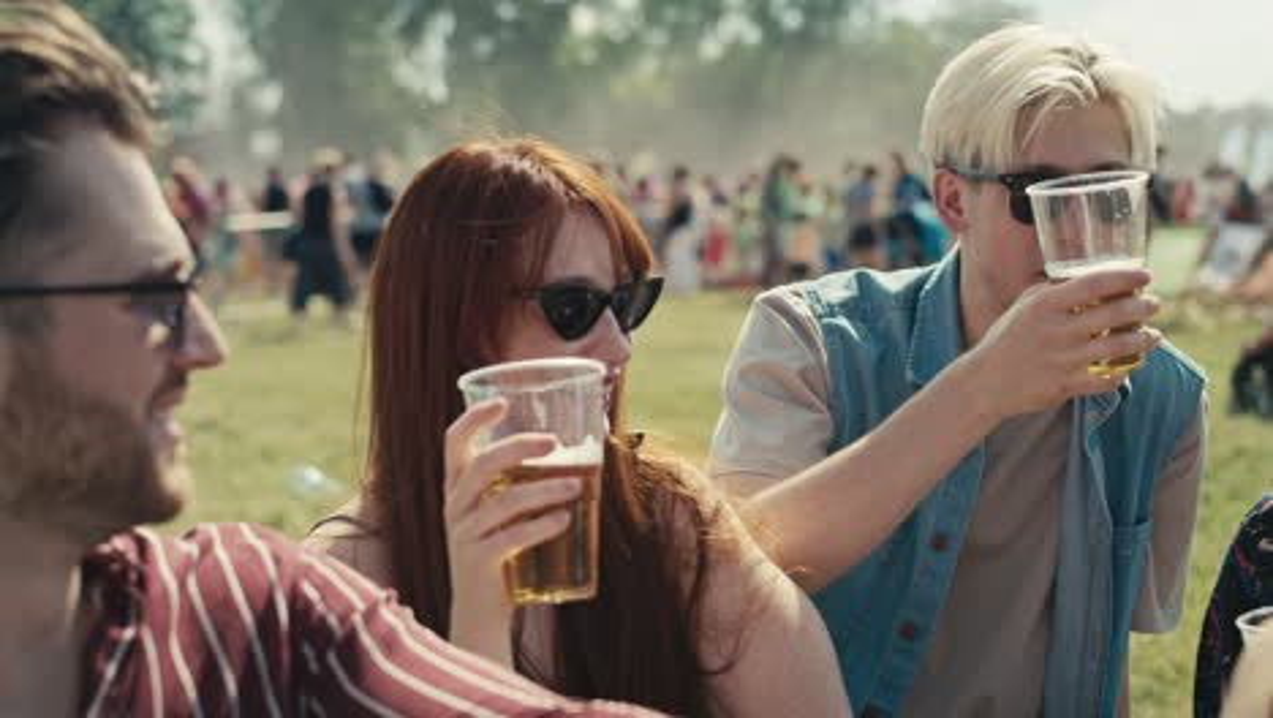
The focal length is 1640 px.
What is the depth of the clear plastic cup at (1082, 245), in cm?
246.3
